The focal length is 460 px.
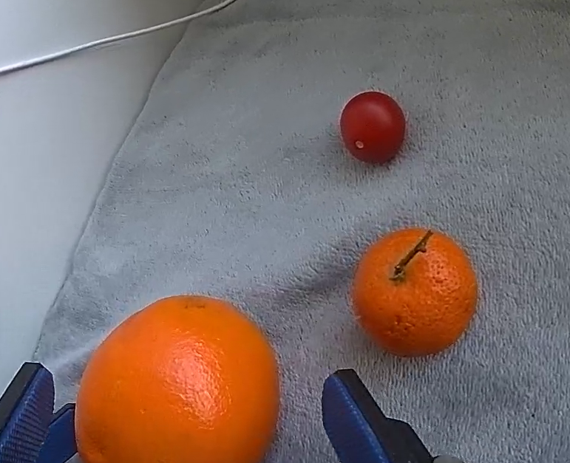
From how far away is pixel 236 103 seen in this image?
214 mm

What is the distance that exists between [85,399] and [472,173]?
0.474 ft

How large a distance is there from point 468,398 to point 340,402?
0.048 metres

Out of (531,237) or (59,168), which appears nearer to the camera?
(531,237)

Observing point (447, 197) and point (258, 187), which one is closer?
point (447, 197)

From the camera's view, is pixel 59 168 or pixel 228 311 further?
pixel 59 168

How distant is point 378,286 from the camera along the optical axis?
0.122m

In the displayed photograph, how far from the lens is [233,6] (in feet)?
0.801

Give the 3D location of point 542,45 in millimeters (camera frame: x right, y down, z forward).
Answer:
(103, -70, 145)

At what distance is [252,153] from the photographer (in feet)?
0.651

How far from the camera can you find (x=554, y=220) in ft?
0.415

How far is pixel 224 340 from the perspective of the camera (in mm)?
129

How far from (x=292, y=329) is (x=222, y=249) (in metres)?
0.047

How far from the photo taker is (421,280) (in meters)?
0.116

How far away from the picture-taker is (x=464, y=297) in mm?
116

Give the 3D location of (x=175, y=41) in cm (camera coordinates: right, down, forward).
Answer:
(-6.4, -12.0, 26.3)

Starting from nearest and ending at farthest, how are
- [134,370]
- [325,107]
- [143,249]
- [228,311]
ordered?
[134,370] < [228,311] < [325,107] < [143,249]

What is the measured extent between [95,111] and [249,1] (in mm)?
110

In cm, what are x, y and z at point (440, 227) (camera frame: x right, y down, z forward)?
(5.2, -0.2, 14.7)

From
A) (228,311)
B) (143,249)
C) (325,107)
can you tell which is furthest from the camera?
(143,249)

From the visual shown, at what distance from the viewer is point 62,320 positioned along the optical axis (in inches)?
8.66

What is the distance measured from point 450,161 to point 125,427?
134mm

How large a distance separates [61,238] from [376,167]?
0.176 m
